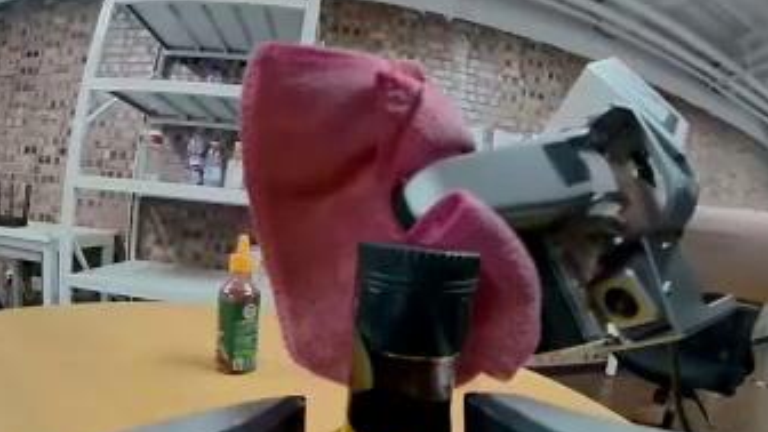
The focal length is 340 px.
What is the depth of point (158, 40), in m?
1.618
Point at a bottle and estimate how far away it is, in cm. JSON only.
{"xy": [238, 305], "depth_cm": 40.7}
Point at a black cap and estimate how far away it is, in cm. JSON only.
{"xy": [417, 293], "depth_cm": 8.1}
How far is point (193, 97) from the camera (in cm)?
136.3
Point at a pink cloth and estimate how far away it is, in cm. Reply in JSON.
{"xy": [334, 126], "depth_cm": 11.8}
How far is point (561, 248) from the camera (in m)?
0.165
